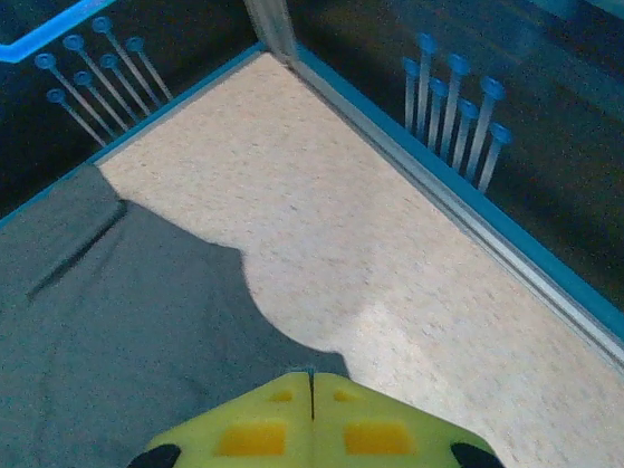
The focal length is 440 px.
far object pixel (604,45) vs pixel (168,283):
pixel (168,283)
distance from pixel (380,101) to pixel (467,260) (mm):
215
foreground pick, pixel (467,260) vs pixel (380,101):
pixel (467,260)
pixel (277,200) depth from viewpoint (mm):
484
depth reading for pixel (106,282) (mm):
479
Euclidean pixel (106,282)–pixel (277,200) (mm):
209
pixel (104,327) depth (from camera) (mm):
454
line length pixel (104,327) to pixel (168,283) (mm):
80
